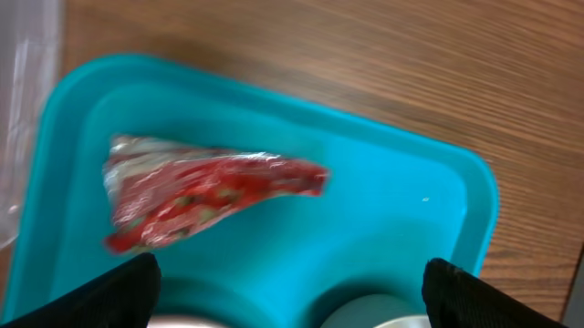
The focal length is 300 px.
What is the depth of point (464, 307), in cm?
7.4
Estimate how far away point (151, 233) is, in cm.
16.9
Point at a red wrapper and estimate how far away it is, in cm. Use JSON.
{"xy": [179, 186], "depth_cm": 16.7}
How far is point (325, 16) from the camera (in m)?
0.195
